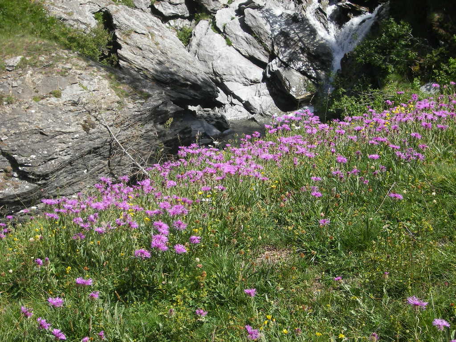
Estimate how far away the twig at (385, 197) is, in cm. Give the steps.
Edge pixels: (395, 182), (374, 214)
Actual span ≈ 17.7 cm
Span in the image = √((395 - 374)² + (214 - 182)²) = 38 px
Focal length ≈ 740 px
Depth = focal length · actual span / span in the image = 740 · 17.7 / 38 = 344.7 cm
